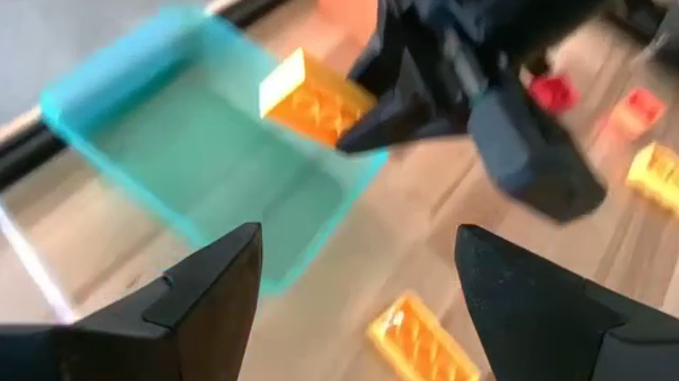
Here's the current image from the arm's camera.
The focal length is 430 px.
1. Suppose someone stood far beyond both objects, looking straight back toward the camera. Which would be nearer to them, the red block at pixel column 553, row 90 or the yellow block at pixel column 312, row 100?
The red block
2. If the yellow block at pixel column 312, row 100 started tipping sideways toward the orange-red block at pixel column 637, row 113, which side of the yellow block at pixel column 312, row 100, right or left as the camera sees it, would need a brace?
Right
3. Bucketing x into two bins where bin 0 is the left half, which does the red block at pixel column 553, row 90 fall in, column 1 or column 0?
Column 1
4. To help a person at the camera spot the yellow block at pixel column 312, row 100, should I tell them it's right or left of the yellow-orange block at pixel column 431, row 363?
Left
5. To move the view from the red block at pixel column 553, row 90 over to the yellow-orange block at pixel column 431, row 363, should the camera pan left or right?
Left
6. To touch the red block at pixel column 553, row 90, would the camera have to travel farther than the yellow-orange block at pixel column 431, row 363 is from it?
Yes
